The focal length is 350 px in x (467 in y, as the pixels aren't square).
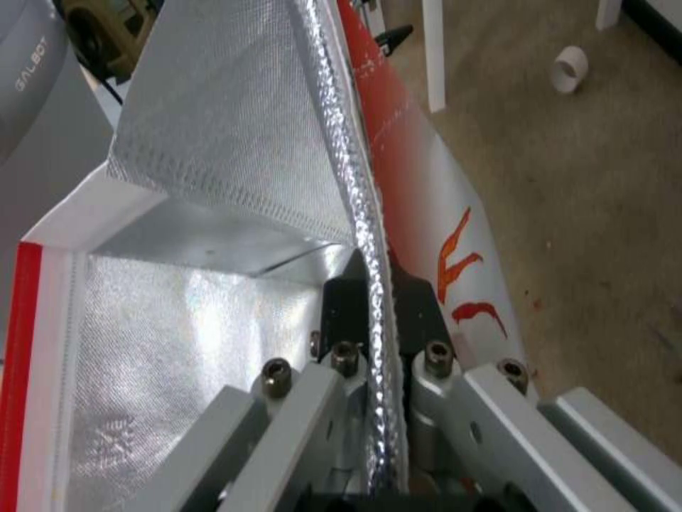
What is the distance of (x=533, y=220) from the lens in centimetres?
87.6

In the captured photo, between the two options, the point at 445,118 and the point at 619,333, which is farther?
the point at 445,118

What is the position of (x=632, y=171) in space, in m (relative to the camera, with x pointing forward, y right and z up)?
(0.840, 0.724, 0.162)

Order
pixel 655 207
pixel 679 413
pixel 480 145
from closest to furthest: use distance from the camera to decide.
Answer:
1. pixel 679 413
2. pixel 655 207
3. pixel 480 145

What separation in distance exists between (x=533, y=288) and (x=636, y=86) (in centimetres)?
55.8

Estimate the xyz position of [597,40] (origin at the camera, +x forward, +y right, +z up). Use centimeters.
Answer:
(103.8, 78.6, 49.9)

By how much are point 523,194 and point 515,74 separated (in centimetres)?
37.4

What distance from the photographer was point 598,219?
0.821 m

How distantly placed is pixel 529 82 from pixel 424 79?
33.8cm

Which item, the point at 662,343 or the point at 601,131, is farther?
the point at 601,131

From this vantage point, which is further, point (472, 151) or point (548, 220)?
point (472, 151)

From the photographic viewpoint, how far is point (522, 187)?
0.926 metres

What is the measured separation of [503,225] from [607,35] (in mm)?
607

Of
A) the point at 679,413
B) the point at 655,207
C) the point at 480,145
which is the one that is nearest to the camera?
the point at 679,413

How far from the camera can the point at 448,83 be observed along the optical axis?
1.186 m

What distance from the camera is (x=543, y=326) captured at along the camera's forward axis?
0.761 meters

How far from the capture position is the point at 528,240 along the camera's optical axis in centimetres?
85.9

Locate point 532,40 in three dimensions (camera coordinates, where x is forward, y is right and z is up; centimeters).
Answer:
(113.3, 64.0, 54.5)

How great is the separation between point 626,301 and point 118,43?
2.372m

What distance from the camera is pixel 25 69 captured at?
0.850ft

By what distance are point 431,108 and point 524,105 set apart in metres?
0.277

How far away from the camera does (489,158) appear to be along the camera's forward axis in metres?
1.001

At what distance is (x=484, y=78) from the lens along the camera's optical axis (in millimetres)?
1137
